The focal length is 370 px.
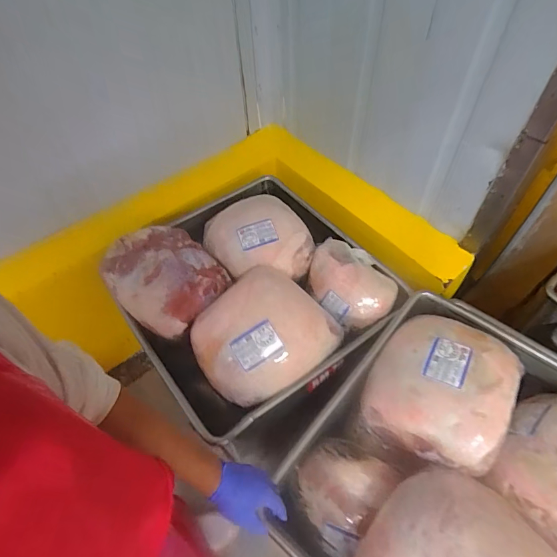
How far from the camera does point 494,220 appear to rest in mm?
936

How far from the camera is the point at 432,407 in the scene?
716mm

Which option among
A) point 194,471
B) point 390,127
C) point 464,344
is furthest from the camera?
point 390,127

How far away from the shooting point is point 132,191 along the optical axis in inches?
44.56

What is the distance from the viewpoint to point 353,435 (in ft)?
2.971

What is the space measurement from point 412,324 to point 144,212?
83.6 cm

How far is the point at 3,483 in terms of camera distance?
6.05 inches

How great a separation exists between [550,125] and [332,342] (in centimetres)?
62.4

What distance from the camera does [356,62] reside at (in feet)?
4.019

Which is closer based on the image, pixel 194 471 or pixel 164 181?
pixel 194 471

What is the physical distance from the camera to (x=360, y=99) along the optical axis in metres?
1.424

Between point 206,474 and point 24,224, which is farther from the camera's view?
point 24,224

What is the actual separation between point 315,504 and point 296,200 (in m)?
0.812

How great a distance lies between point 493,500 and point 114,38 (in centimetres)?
124.6

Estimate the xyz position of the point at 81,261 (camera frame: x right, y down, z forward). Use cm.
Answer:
(-57.3, -4.9, 109.2)

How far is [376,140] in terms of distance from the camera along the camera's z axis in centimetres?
157.2

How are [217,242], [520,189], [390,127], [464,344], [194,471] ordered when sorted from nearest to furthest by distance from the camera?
[194,471] → [464,344] → [520,189] → [217,242] → [390,127]

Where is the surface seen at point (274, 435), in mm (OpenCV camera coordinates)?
(-11, 453, 1082)

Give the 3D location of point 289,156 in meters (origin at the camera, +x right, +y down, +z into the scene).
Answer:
(0.039, -0.426, 1.313)

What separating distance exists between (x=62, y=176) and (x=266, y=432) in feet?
3.033

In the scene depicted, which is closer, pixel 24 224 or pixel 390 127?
pixel 24 224

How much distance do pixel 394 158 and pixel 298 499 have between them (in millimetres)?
1337

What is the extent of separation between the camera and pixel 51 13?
836 millimetres
